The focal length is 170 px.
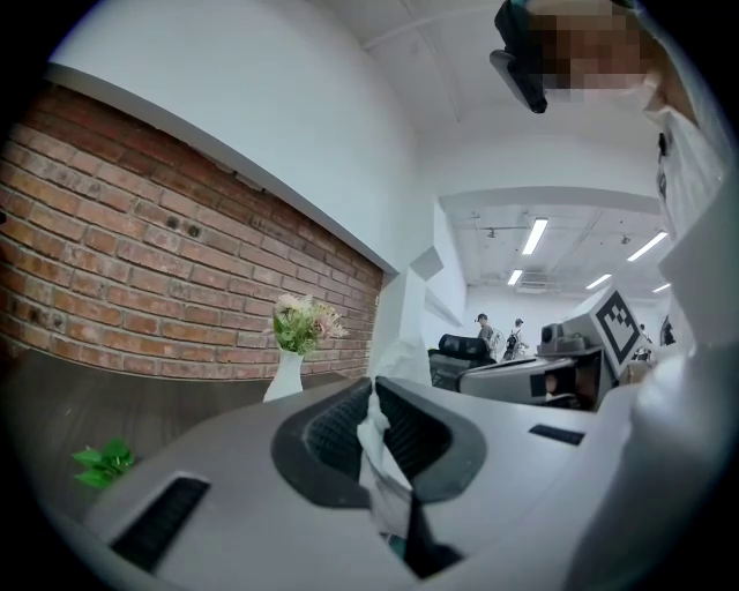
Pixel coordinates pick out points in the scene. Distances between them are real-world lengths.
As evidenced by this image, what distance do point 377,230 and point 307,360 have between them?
76.3 cm

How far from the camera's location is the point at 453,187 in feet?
4.002

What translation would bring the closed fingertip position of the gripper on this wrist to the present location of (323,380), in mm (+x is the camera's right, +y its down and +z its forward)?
(-212, 331, 617)

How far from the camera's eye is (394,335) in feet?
3.653

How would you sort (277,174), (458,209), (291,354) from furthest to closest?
(458,209), (277,174), (291,354)

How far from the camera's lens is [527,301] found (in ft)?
13.438

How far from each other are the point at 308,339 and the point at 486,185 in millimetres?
1582

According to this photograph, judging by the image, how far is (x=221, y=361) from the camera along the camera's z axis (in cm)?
45.1

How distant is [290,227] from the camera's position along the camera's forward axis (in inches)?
25.67

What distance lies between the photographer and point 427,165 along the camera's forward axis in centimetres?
139.5

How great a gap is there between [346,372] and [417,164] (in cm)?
192.4

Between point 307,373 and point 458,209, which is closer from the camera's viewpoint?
point 307,373

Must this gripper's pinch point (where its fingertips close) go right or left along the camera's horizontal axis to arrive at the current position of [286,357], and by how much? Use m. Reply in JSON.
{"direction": "left", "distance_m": 0.187}

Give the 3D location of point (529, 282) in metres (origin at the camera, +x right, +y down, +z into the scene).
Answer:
(4.764, -0.385, 4.109)

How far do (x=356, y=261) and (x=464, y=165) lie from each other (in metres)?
1.311

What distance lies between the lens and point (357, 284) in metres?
1.032

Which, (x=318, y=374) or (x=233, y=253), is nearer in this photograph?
(x=233, y=253)

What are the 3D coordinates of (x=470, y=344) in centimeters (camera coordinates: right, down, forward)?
(75.5, 37.0, 116.9)

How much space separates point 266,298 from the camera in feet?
1.937

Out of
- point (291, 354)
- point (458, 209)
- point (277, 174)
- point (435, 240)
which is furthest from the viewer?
point (458, 209)

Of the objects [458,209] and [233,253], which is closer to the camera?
[233,253]

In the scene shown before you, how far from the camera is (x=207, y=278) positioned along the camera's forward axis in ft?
1.373

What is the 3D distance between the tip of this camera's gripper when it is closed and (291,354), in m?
0.304

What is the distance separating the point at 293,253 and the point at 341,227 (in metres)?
0.230

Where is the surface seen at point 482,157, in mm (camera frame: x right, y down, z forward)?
(981, -1199, 1122)

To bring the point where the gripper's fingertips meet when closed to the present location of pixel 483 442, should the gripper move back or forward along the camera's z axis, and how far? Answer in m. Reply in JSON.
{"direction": "back", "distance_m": 0.069}

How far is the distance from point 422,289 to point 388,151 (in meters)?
1.075
